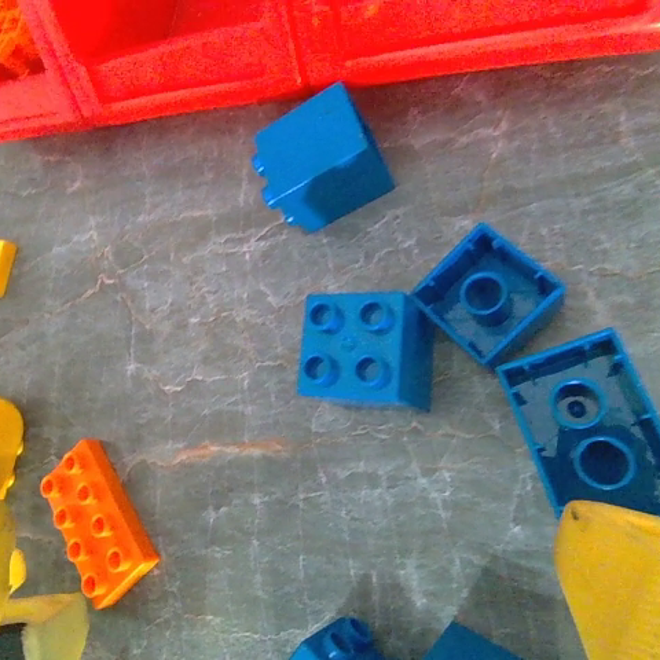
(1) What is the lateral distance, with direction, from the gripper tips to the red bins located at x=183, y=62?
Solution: left 4.2 cm
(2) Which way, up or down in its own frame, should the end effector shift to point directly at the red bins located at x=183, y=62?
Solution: up
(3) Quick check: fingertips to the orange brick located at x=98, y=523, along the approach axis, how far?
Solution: 9.6 cm
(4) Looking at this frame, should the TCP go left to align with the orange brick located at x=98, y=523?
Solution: yep
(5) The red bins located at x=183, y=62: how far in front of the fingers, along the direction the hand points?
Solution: 17.7 cm
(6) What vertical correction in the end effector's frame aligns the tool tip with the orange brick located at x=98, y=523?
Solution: down 9.9 cm
